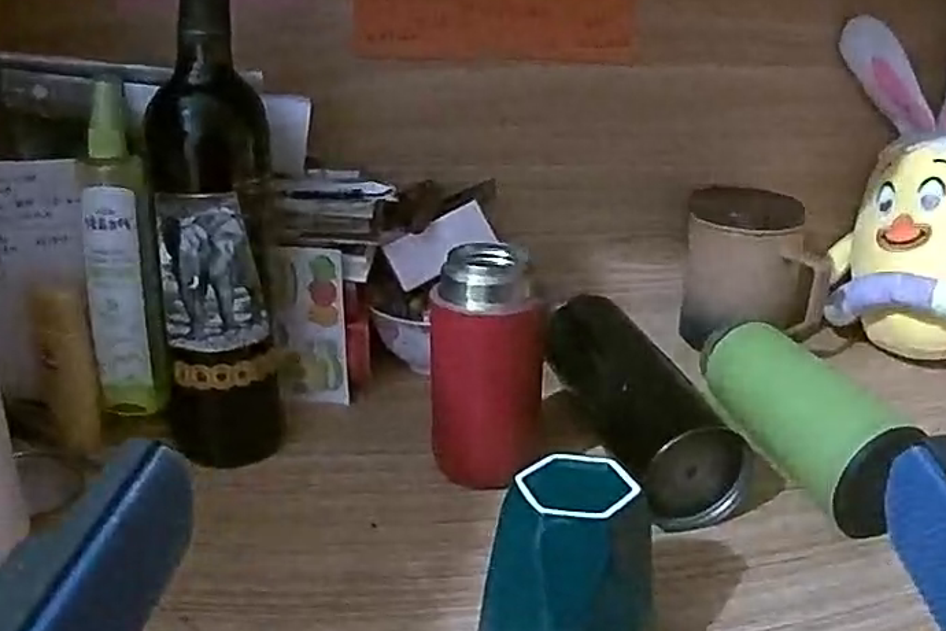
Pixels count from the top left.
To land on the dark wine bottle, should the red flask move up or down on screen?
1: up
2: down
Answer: 1
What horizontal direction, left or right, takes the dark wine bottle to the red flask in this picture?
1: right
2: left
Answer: 1
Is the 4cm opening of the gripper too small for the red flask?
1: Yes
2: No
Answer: 1
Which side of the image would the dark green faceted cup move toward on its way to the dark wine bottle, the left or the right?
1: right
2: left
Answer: 2
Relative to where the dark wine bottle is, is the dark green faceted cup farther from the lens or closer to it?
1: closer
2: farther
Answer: 1
